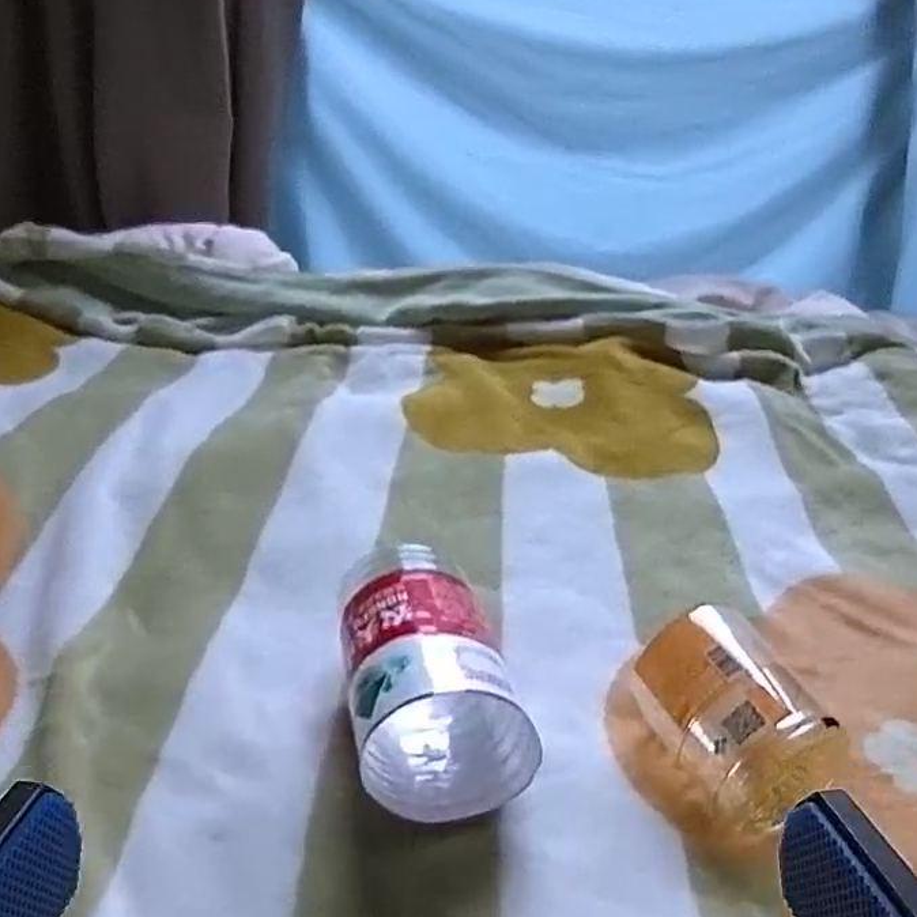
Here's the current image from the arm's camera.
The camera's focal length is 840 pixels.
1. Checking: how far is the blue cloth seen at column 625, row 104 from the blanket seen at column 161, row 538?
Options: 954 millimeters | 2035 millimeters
954 millimeters
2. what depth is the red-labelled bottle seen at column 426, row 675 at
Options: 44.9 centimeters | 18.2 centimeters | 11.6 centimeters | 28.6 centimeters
28.6 centimeters
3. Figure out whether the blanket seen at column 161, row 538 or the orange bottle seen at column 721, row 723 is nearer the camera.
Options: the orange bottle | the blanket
the orange bottle
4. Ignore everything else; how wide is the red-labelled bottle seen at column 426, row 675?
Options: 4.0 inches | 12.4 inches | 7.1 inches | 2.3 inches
2.3 inches
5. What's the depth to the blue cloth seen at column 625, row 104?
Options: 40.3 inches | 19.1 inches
40.3 inches
